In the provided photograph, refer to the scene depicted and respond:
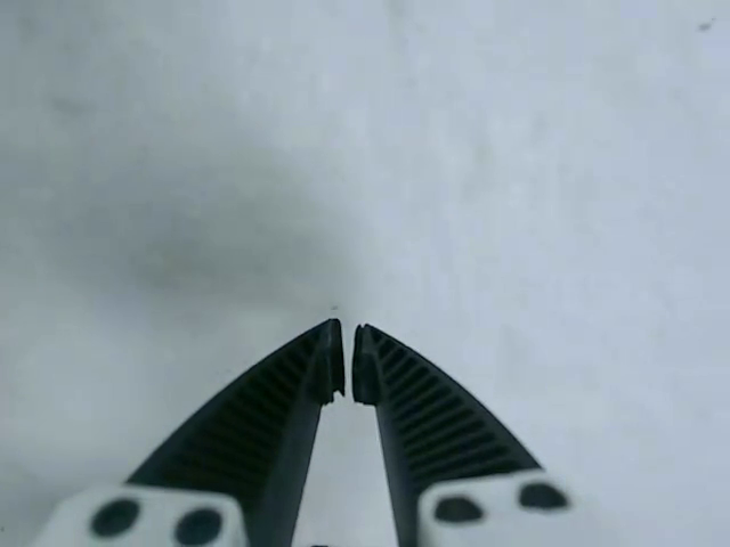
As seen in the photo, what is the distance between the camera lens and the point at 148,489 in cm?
7.8

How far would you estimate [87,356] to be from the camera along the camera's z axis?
6.38 inches

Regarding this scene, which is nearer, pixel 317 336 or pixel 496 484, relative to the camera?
pixel 496 484

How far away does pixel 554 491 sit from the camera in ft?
0.256

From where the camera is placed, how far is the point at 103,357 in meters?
0.163

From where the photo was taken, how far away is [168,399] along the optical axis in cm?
16.9

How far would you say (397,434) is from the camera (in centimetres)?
9.3

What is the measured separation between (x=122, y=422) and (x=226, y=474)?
0.105 m

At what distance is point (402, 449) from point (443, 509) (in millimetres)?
16

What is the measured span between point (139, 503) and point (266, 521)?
0.019m

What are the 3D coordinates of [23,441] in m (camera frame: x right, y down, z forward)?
(-0.111, 0.058, 0.172)

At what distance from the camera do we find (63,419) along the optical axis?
0.170 meters

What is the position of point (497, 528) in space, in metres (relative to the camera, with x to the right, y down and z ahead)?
(0.019, 0.036, 0.072)

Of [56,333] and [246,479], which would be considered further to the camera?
[56,333]

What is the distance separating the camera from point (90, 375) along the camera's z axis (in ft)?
0.541

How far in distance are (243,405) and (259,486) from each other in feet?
0.062
